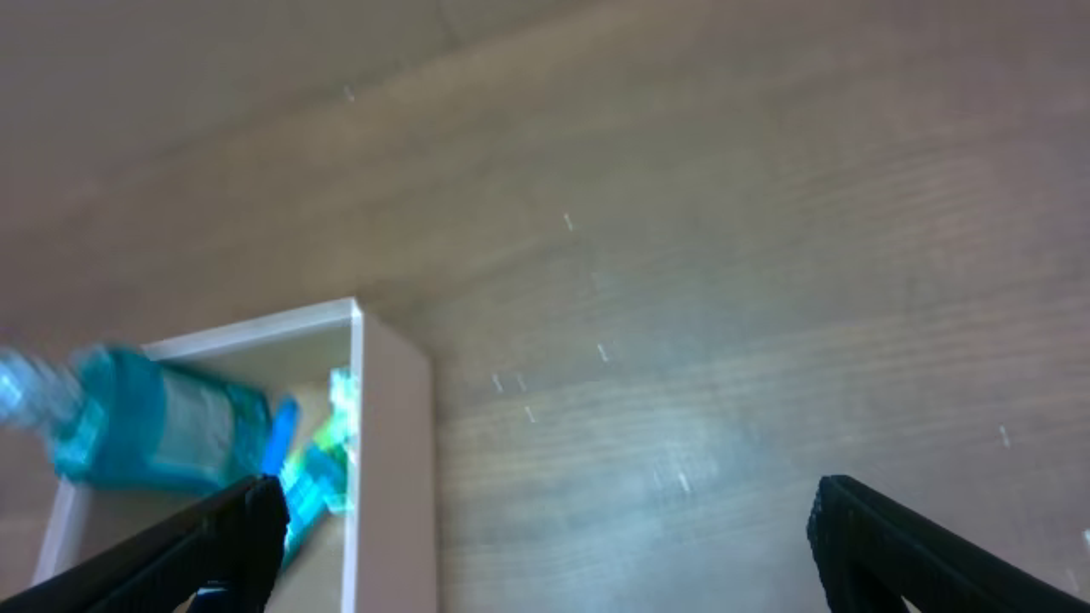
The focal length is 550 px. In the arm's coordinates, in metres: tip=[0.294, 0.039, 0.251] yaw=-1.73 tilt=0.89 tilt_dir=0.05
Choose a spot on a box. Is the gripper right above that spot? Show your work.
Box: pixel (361, 569)
Where the gripper would land: (647, 545)
Gap right in the picture ≈ -0.128 m
Gap up in the picture ≈ -0.014 m
Picture right, in the arm's axes = (cos(yaw), sin(yaw)) = (cos(-1.73), sin(-1.73)) = (-0.159, -0.987)
Picture up, in the arm's axes = (-sin(yaw), cos(yaw)) = (0.987, -0.159)
Move = gap right × picture right + gap up × picture up = -0.128 × (-0.159, -0.987) + (-0.014) × (0.987, -0.159) = (0.007, 0.129) m
Target = tip + move = (0.294, 0.039) + (0.007, 0.129) = (0.301, 0.168) m
Distance to move = √(0.007² + 0.129²) = 0.129 m
Lined up (within 0.02 m)? 0.129 ≥ 0.02, so no
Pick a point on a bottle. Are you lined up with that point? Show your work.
Bottle: pixel (145, 424)
Where the gripper would land: (647, 545)
Gap right in the picture ≈ -0.271 m
Gap up in the picture ≈ 0.058 m
Picture right, in the arm's axes = (cos(yaw), sin(yaw)) = (cos(-1.73), sin(-1.73)) = (-0.159, -0.987)
Picture up, in the arm's axes = (-sin(yaw), cos(yaw)) = (0.987, -0.159)
Move = gap right × picture right + gap up × picture up = -0.271 × (-0.159, -0.987) + 0.058 × (0.987, -0.159) = (0.100, 0.258) m
Target = tip + move = (0.294, 0.039) + (0.100, 0.258) = (0.394, 0.297) m
Distance to move = √(0.100² + 0.258²) = 0.277 m
Lined up (within 0.02 m)? 0.277 ≥ 0.02, so no
